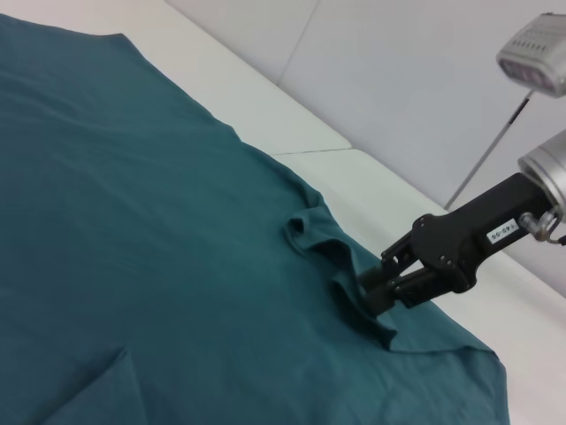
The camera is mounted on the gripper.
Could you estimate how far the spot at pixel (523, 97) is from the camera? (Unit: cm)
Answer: Estimated at 78.4cm.
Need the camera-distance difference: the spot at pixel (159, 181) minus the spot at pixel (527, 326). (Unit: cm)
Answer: My estimate is -13.6cm.
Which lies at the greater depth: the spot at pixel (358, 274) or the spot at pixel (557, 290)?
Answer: the spot at pixel (557, 290)
